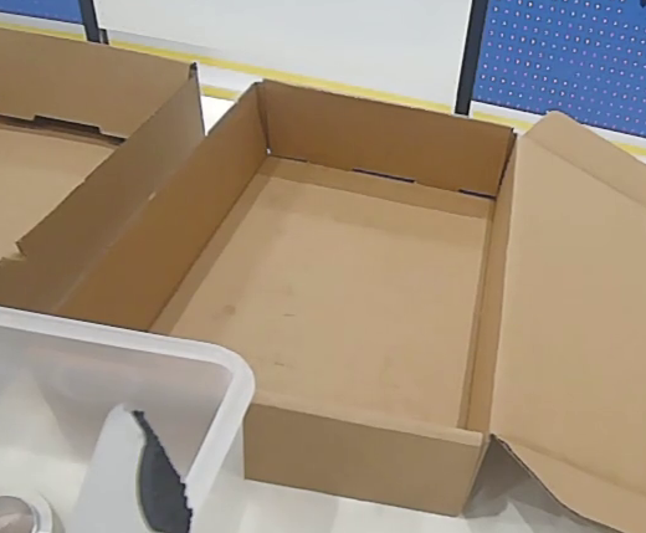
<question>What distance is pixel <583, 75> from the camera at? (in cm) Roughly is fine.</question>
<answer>Approximately 227 cm.</answer>
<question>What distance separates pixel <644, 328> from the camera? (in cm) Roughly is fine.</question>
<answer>Estimated at 34 cm.</answer>
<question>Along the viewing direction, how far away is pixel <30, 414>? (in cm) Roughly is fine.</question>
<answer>Maybe 30 cm.</answer>
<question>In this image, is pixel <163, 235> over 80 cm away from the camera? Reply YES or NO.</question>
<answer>NO</answer>
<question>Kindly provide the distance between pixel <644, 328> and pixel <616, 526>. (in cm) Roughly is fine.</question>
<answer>Just about 18 cm.</answer>
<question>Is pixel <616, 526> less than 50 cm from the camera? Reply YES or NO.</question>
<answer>YES</answer>
